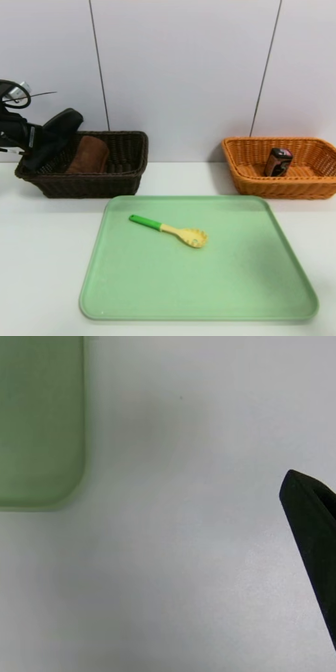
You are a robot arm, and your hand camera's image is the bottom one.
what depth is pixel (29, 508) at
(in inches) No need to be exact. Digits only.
11
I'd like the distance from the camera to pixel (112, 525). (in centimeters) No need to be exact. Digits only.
28
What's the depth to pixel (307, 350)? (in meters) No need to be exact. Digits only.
0.27
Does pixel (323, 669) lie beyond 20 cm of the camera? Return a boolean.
True
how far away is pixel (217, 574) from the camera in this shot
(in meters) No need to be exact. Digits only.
0.28
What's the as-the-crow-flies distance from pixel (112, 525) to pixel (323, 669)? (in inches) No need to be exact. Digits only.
6
